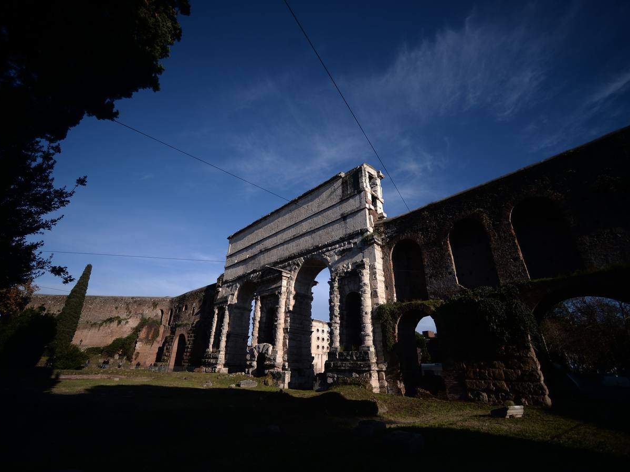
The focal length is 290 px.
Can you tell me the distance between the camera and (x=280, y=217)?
2195 cm

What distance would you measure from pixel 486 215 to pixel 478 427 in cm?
814

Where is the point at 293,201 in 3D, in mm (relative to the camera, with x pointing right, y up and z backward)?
(-1573, 2504, -21176)

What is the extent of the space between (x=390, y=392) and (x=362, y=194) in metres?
9.72

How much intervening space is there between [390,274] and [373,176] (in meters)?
6.05

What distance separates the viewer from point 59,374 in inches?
588

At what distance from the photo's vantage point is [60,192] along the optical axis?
369 inches

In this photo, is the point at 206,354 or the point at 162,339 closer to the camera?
the point at 206,354

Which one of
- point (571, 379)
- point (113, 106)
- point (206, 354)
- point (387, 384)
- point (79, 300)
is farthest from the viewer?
point (79, 300)

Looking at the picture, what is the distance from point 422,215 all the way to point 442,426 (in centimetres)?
913

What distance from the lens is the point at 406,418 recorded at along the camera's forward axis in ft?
25.6

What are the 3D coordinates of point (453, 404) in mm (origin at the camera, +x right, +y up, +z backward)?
(4481, -5467, -9642)

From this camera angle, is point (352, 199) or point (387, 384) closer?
point (387, 384)

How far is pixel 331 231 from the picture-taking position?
683 inches

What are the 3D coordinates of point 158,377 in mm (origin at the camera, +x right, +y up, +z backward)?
(-8836, -7989, -16166)

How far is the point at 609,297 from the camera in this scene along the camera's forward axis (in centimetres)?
920

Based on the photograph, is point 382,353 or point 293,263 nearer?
point 382,353

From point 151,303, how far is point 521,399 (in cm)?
3449

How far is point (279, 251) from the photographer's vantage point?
20.7 m

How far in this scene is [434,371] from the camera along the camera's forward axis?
57.7 ft

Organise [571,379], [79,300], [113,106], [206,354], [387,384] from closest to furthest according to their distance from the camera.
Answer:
[113,106], [387,384], [571,379], [206,354], [79,300]

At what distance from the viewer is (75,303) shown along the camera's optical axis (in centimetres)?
2697

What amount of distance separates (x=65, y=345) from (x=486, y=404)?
3045 cm
